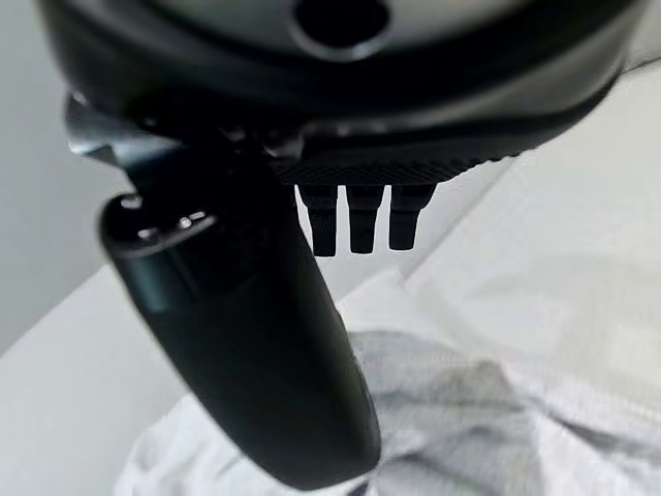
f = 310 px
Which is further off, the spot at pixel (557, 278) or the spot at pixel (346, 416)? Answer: spot at pixel (557, 278)
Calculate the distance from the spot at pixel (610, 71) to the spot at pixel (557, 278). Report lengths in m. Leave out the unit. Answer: 0.342
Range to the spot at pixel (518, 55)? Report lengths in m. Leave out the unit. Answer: 0.052
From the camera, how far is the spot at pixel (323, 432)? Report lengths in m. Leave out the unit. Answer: 0.080
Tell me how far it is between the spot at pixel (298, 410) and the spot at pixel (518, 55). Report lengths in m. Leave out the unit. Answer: 0.084
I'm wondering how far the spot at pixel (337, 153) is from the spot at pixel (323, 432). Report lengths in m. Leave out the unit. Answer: 0.068
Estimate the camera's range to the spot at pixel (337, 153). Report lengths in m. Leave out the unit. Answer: 0.063
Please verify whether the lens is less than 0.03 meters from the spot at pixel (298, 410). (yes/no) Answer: no
